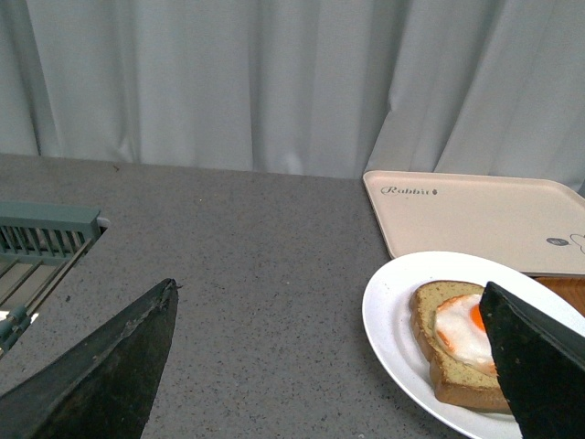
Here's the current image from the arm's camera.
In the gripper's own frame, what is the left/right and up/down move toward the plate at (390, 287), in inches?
3.8 in to the right, then 7.5 in down
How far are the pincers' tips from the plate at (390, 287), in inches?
12.3 in
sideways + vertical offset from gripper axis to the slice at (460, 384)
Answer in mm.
122 mm to the right, then 185 mm down
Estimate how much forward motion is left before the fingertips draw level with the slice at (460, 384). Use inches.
4.1 in
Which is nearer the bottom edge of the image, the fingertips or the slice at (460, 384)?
the slice at (460, 384)
